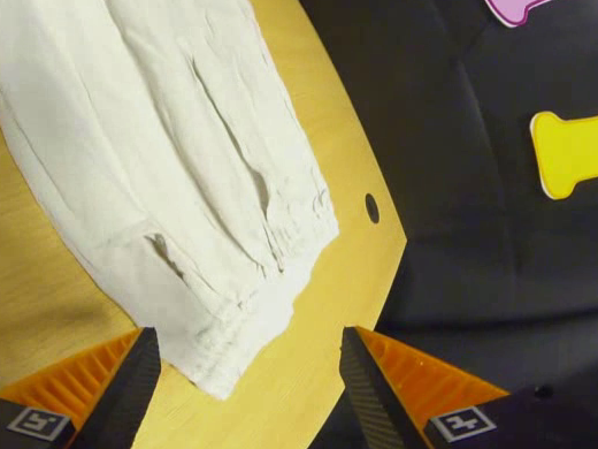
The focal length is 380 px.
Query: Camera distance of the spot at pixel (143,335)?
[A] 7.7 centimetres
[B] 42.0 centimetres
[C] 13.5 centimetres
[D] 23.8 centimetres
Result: [C] 13.5 centimetres
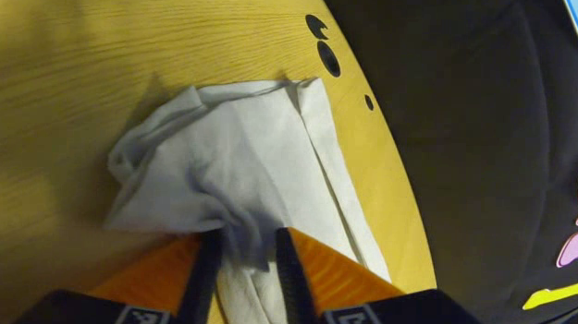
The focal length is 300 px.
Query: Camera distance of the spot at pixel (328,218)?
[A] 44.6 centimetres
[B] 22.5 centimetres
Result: [B] 22.5 centimetres
